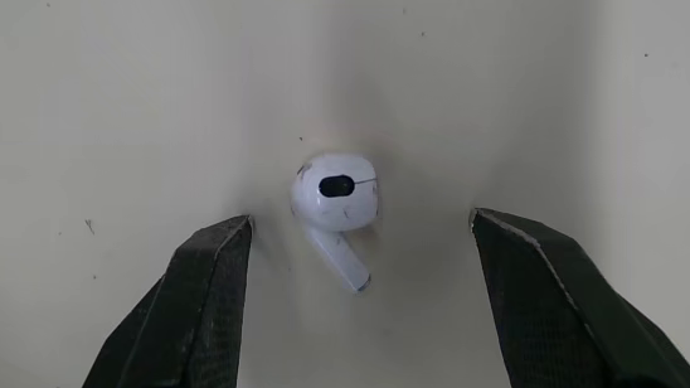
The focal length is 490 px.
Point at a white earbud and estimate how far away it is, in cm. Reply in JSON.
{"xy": [335, 190], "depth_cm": 9.5}
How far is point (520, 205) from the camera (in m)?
0.11
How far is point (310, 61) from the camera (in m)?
0.10
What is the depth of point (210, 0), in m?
0.10
